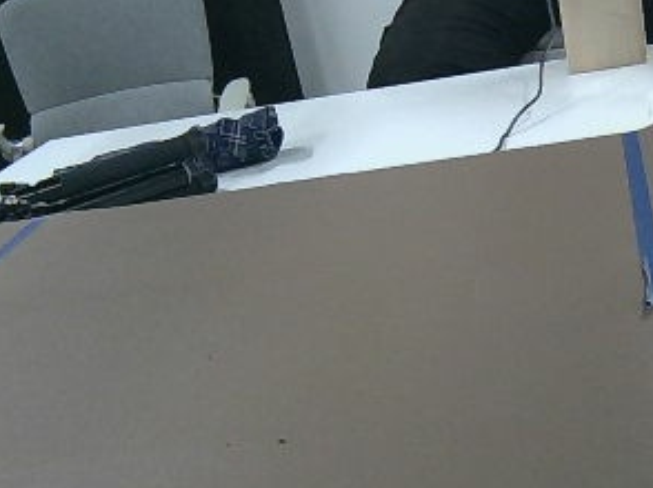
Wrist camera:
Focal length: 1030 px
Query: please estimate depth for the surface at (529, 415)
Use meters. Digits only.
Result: 0.361
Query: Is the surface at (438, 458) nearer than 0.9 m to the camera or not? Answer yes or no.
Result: yes
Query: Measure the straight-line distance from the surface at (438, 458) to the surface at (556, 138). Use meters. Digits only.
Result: 0.701
